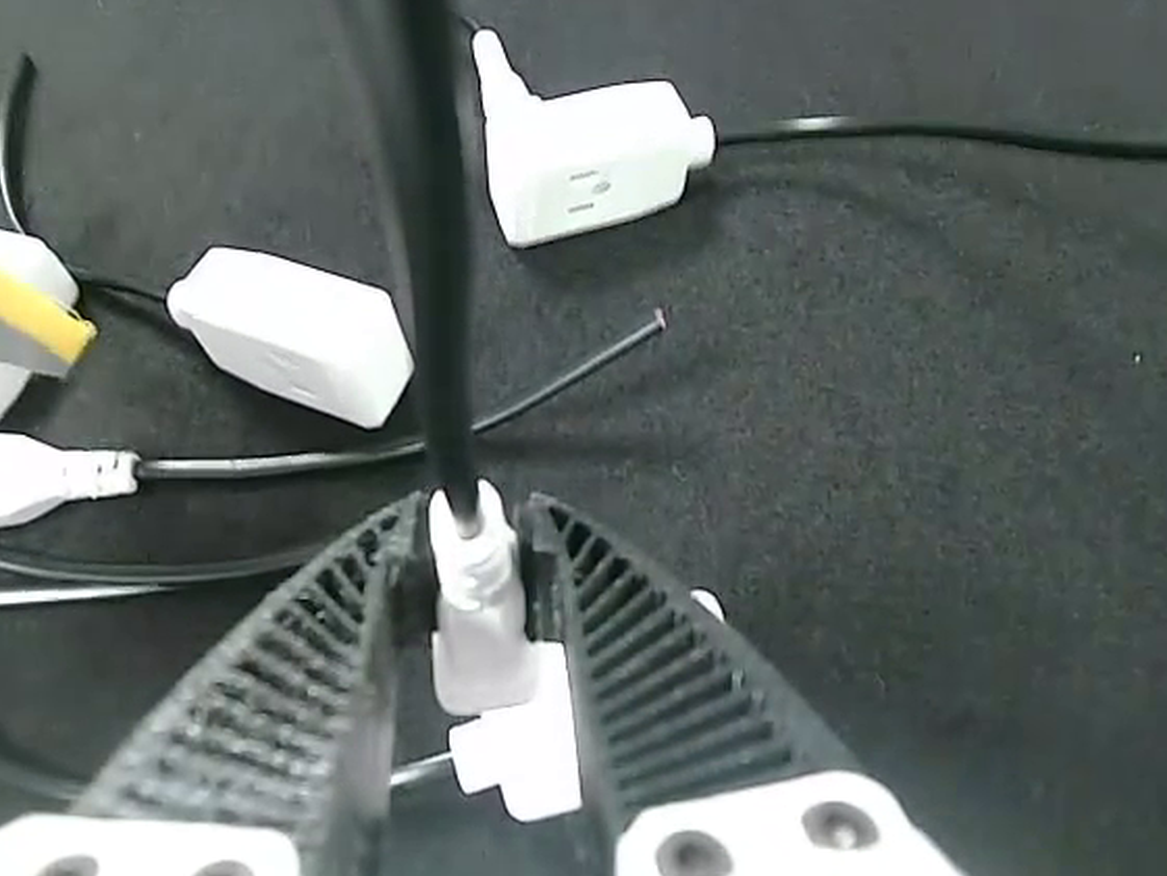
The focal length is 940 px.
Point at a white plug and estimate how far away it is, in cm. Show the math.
Location: (481, 635)
Opposite edges: (437, 598), (522, 595)
Size in the image = sqrt((522 - 437)**2 + (598 - 595)**2) = 85 px
Physical size ~ 1.1 cm
Distance = focal length * physical size / size in the image = 940 * 1.1 / 85 = 12.2 cm
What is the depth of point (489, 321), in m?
0.231
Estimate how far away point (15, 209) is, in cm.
25.5
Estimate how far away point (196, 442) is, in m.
0.221
